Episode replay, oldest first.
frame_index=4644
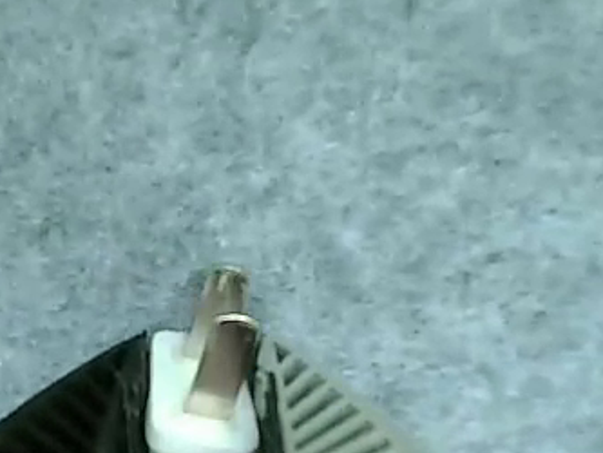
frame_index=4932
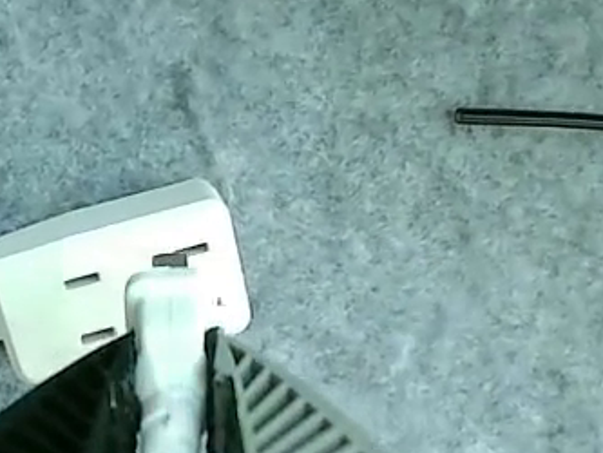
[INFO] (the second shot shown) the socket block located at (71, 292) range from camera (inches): 6
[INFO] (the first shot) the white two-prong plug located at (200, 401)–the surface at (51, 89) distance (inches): 2
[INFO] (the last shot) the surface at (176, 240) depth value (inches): 6
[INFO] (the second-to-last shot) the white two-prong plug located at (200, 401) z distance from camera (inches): 4
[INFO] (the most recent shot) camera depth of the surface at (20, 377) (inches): 6
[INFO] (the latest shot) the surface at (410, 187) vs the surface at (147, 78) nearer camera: surface at (147, 78)
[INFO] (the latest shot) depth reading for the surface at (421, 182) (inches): 8
